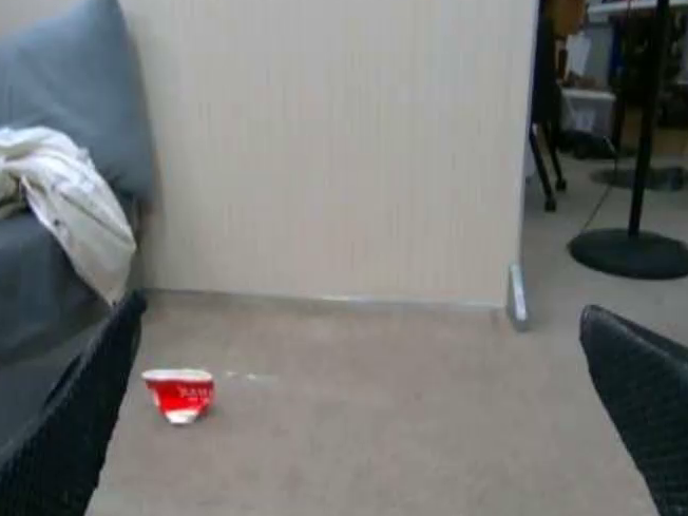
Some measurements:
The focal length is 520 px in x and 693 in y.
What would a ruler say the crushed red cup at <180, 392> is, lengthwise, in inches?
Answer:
~5.2 inches
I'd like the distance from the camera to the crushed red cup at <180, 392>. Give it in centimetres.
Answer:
~109.9 centimetres
